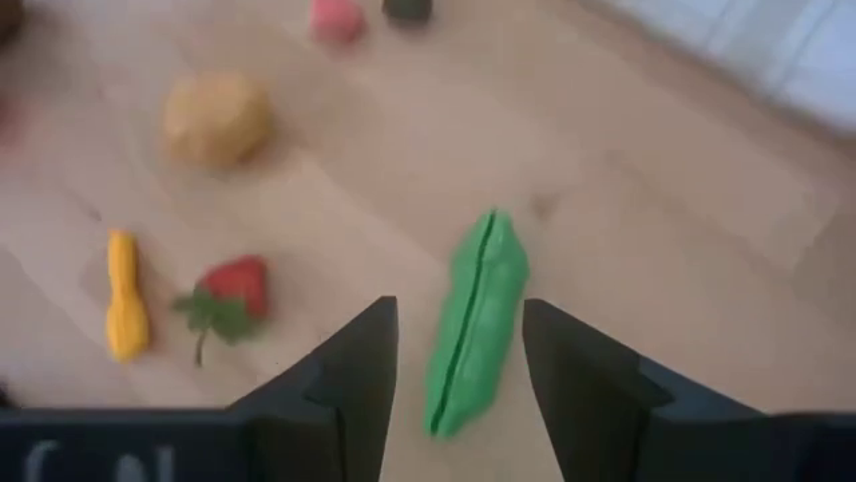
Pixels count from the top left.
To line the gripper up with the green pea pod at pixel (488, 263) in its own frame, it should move 16 millimeters to the right and 20 millimeters down.
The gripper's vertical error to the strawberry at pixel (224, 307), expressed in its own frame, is 46 millimeters down.
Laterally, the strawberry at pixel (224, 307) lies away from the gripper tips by 105 millimeters to the left.
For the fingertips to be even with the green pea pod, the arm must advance 75 millimeters.
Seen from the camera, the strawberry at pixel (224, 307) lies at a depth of 201 millimeters.
